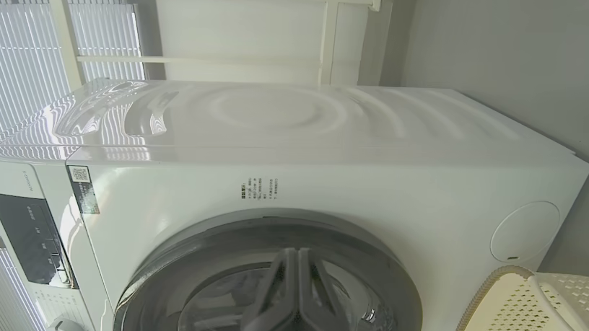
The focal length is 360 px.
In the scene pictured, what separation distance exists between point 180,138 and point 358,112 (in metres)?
0.334

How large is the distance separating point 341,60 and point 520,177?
1010mm

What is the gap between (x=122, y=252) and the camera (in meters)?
0.477

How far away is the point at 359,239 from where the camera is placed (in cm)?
46.2

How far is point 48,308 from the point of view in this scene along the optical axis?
1.683 feet

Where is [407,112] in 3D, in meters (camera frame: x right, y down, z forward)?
(0.216, -0.099, 0.713)

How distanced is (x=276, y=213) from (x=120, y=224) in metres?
0.209

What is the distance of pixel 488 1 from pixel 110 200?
2.789 feet

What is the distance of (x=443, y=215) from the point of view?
0.501 meters

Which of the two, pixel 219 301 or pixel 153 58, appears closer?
pixel 219 301

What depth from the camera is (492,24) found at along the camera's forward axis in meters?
0.804

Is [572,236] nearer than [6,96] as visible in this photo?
Yes

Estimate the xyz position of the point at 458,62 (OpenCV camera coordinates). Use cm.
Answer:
(39.8, -24.7, 92.2)

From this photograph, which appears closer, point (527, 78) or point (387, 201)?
point (387, 201)

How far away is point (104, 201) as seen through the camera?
447mm

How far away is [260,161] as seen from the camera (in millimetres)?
454

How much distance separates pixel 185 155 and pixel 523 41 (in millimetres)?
655

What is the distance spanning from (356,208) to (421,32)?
849mm

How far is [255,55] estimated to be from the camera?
4.530 feet

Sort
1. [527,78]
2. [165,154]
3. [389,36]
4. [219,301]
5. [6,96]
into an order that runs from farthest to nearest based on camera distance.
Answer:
[6,96]
[389,36]
[527,78]
[219,301]
[165,154]

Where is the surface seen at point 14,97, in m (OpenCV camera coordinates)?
(-1.068, -0.259, 1.369)

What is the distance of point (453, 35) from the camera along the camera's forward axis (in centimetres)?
96.2

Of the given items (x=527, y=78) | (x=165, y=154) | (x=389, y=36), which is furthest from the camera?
(x=389, y=36)
